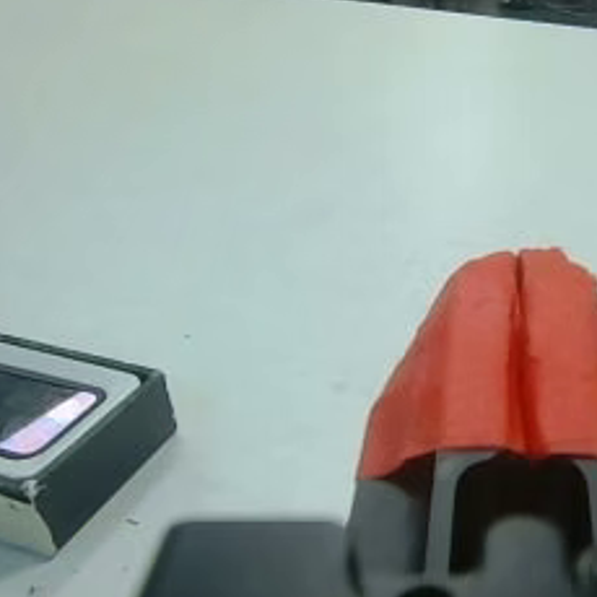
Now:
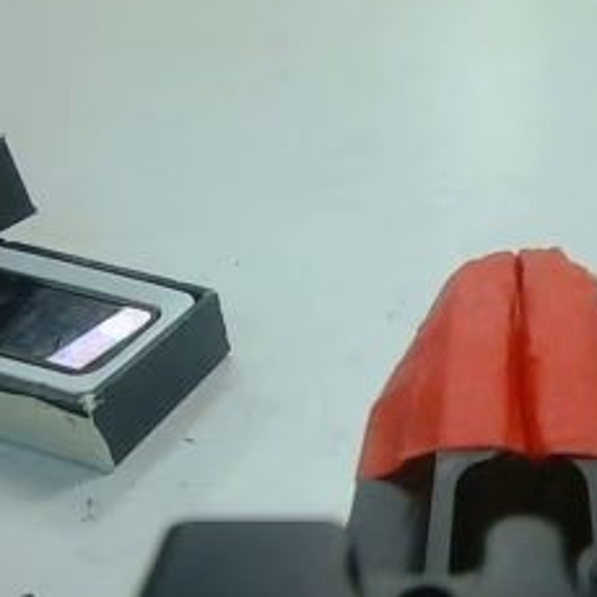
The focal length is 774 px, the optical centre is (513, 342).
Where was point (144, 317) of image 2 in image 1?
[89, 400]
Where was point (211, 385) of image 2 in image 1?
[155, 466]
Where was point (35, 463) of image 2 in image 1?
out of view
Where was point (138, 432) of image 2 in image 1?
[81, 516]
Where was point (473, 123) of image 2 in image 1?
[426, 185]
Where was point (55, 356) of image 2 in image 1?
out of view
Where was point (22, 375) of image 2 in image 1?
out of view
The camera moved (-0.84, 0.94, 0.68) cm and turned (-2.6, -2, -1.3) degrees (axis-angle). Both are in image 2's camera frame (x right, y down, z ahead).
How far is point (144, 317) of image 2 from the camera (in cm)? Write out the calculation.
Match in image 1: (89, 400)
Lens distortion: small
With the camera's turn undone = (89, 400) rotated by (2.6, 2, 1.3) degrees = (124, 355)
Parallax in y = 355 - 317 = 38 px
Pixels from centre = 355 - 342 = 13 px
Depth = (focal length * move down - pixels from centre * move ahead) / parallax = (774 * 0.94 - 13 * 0.68) / 38 = (727.56 - 8.84) / 38 = 718.72 / 38 = 18.9 cm
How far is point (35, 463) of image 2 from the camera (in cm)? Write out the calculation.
Match in image 1: out of view, so can't triangulate
Depth ≈ 18.0 cm
